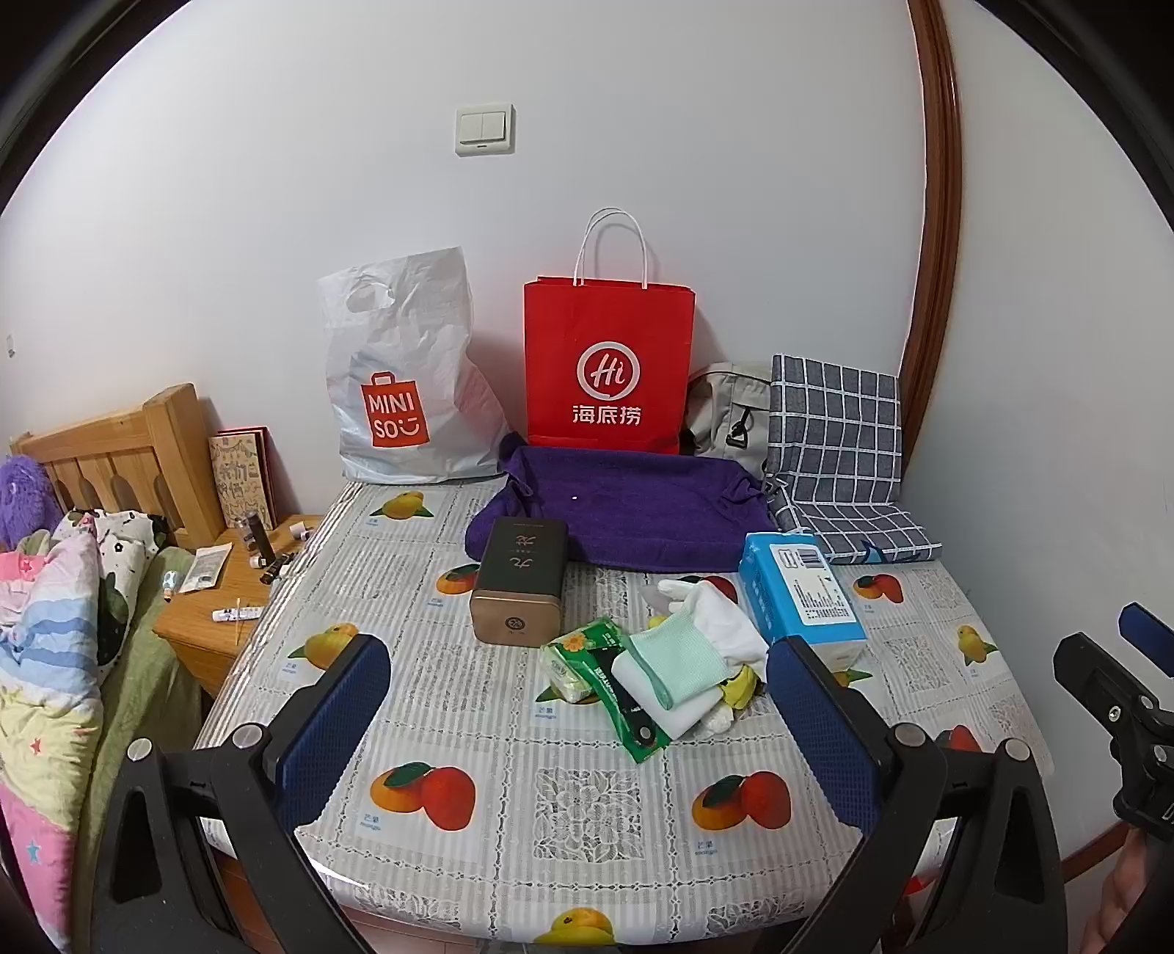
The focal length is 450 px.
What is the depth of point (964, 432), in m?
0.58
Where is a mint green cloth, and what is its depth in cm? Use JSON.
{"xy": [679, 657], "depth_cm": 32.6}
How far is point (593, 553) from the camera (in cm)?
48.8
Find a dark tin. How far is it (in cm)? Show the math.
Pixel: (522, 588)
Endpoints: (476, 579), (562, 585)
Size in the image = √((562 − 476)² + (585 − 579)²) = 86 px
True size ≈ 7.7 cm
Depth = focal length × true size / size in the image = 450 × 7.7 / 86 = 40.3 cm
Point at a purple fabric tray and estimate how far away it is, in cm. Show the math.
Pixel: (624, 507)
Endpoints: (488, 502), (773, 521)
Size in the image = √((773 − 488)² + (521 − 502)²) = 286 px
True size ≈ 35.3 cm
Depth = focal length × true size / size in the image = 450 × 35.3 / 286 = 55.5 cm
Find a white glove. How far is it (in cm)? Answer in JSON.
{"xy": [723, 613], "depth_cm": 35.4}
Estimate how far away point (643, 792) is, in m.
0.29
